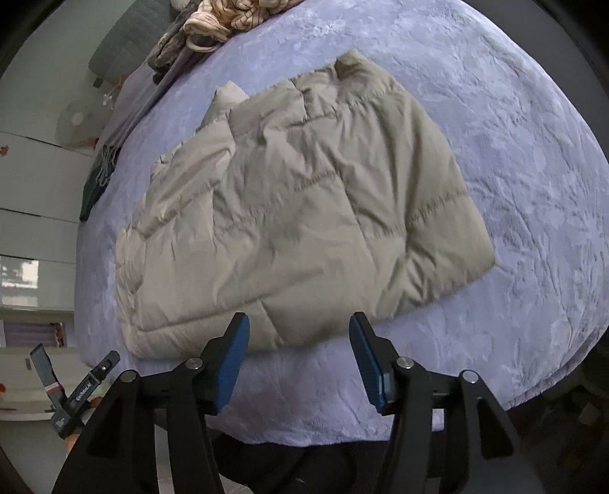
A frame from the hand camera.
How much distance separates the camera from the surface at [412, 296]? (in m) Return JSON.
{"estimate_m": 0.142}
Estimate how far from the lens the surface at [153, 201] is. (in m) Return JSON.
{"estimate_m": 0.265}
Can you estimate how far the surface at [412, 296] is from the surface at [402, 428]? (in m) Return JSON.
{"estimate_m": 0.109}
